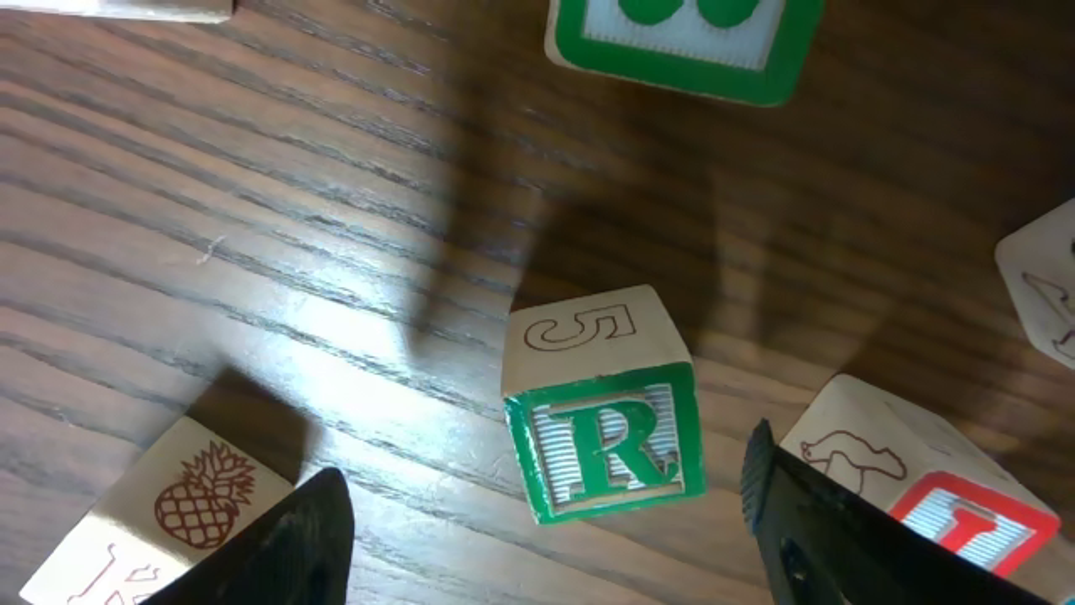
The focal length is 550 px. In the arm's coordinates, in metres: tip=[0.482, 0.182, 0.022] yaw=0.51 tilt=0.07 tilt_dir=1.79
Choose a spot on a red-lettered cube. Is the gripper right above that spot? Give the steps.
Red-lettered cube: pixel (985, 503)
Where the gripper would land: (531, 500)
Gap right in the image ≈ 0.078 m
Gap up in the image ≈ 0.001 m
Image right, in the arm's axes = (cos(yaw), sin(yaw)) = (cos(0.51), sin(0.51)) = (0.873, 0.488)
Image up, in the arm's axes = (-sin(yaw), cos(yaw)) = (-0.488, 0.873)
Move = gap right × image right + gap up × image up = 0.078 × (0.873, 0.488) + 0.001 × (-0.488, 0.873) = (0.068, 0.039) m
New position = tip + move = (0.482, 0.182) + (0.068, 0.039) = (0.550, 0.221) m
Length of the move = √(0.068² + 0.039²) = 0.078 m
Lined up (within 0.02 m)? 0.078 ≥ 0.02, so no
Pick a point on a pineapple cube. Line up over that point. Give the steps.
Pineapple cube: pixel (168, 488)
Where the gripper would land: (531, 500)
Gap right in the image ≈ -0.071 m
Gap up in the image ≈ -0.005 m, ignoring height (the point only appears above the landing spot because of the viewpoint)
Image right, in the arm's axes = (cos(yaw), sin(yaw)) = (cos(0.51), sin(0.51)) = (0.873, 0.488)
Image up, in the arm's axes = (-sin(yaw), cos(yaw)) = (-0.488, 0.873)
Move = gap right × image right + gap up × image up = -0.071 × (0.873, 0.488) + (-0.005) × (-0.488, 0.873) = (-0.060, -0.039) m
New position = tip + move = (0.482, 0.182) + (-0.060, -0.039) = (0.422, 0.143) m
Length of the move = √((-0.060)² + (-0.039)²) = 0.072 m
Already lined up (within 0.02 m)? 0.072 ≥ 0.02, so no
